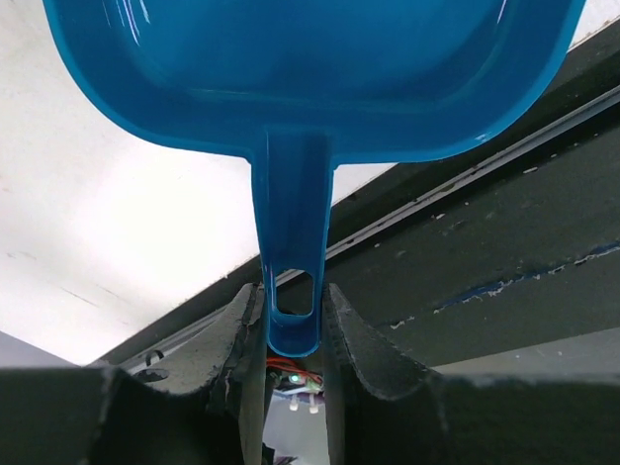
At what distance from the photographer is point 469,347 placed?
288 mm

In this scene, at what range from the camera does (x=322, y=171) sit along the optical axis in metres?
0.114

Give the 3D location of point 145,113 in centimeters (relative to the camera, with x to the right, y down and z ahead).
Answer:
(-4.4, -3.2, 11.5)

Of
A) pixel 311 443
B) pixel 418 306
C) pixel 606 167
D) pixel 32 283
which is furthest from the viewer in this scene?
pixel 311 443

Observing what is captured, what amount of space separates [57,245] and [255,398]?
254 mm

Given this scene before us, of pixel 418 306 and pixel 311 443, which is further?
pixel 311 443

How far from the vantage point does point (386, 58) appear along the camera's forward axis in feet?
0.416

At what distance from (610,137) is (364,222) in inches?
4.28

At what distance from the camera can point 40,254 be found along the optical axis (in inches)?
12.54

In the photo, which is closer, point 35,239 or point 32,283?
point 35,239

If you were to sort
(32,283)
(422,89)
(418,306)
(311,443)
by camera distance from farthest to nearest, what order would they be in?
(311,443) > (32,283) > (418,306) > (422,89)

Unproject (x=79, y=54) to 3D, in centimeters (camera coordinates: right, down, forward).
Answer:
(-5.6, -4.3, 10.3)

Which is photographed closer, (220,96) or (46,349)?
(220,96)

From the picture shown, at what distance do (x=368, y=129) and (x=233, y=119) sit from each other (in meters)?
0.038

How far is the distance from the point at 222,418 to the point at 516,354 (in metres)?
0.270

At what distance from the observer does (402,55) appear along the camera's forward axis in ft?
0.413

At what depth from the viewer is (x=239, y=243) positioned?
254 mm

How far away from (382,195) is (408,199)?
0.013 m

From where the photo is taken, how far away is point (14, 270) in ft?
1.145

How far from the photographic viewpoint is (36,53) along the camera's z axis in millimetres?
180

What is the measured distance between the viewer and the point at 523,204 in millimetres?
191

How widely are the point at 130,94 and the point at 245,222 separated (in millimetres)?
127

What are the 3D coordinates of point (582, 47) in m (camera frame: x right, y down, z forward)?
(0.087, -0.058, 0.137)
